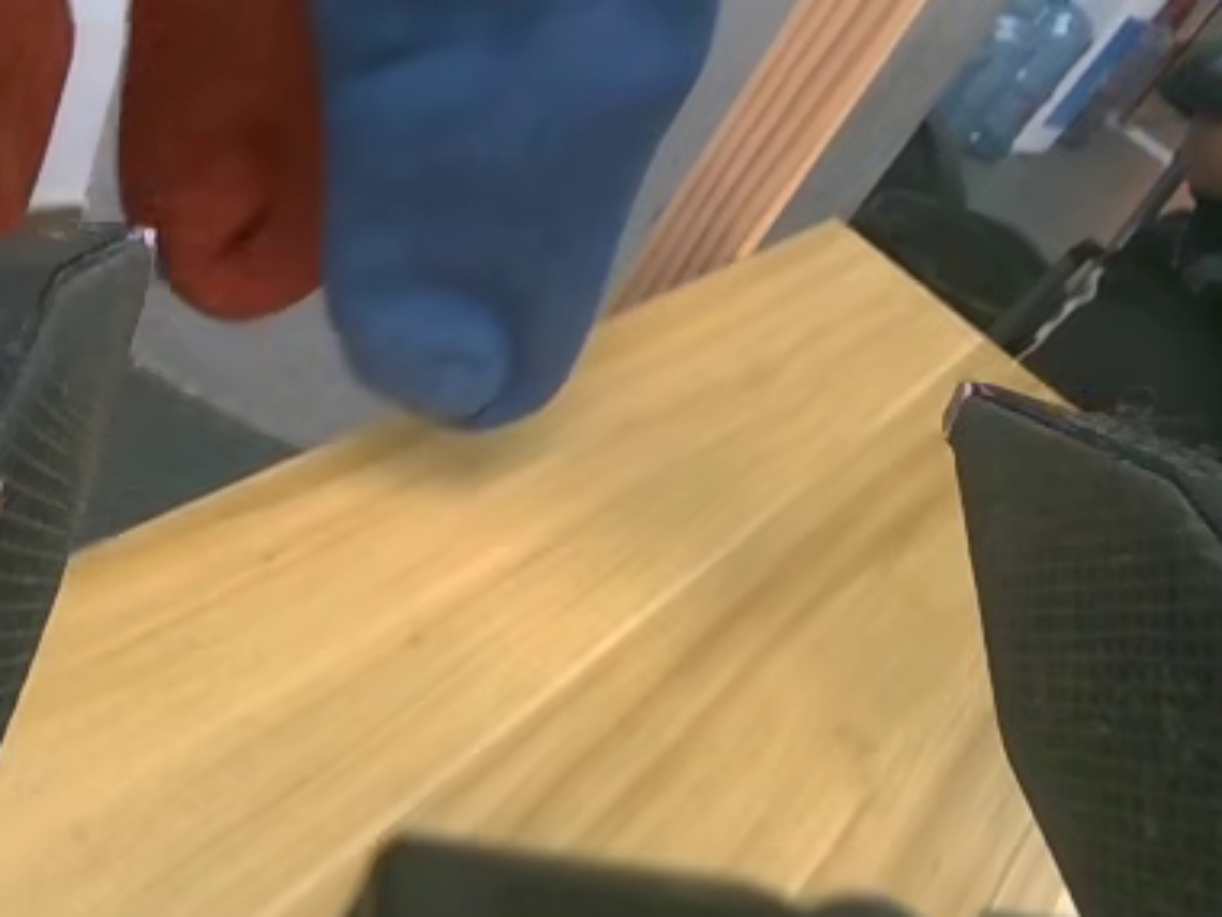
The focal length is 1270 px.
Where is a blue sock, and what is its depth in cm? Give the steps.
Pixel: (512, 46)
Edges: (317, 26), (649, 166)
Size in the image = sqrt((649 - 317)^2 + (166 - 26)^2) = 360 px
Actual size ≈ 9.0 cm
Depth = focal length * actual size / size in the image = 1270 * 9.0 / 360 = 31.8 cm
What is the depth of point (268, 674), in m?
0.330
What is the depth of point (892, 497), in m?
0.464
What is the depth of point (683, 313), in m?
0.557
